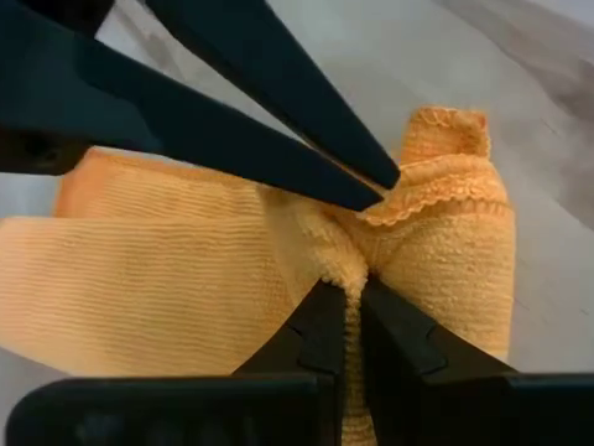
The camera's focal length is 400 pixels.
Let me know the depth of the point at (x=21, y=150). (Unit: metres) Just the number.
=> 0.086
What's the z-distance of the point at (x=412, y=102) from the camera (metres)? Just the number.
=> 0.150
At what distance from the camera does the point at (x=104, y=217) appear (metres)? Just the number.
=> 0.173
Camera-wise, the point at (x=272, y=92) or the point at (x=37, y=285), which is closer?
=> point at (x=272, y=92)
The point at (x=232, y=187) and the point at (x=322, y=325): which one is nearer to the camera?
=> point at (x=322, y=325)
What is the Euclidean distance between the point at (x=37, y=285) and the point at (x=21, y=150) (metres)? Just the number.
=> 0.102
